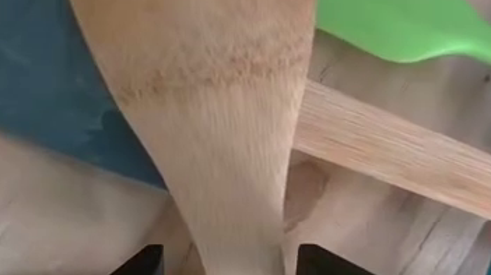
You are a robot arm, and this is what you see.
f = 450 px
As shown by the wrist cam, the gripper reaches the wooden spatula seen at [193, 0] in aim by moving up.
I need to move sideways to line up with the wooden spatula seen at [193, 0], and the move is 1.1 cm left.
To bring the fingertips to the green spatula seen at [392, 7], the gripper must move 4.7 cm right, 5.8 cm up and 4.5 cm forward.
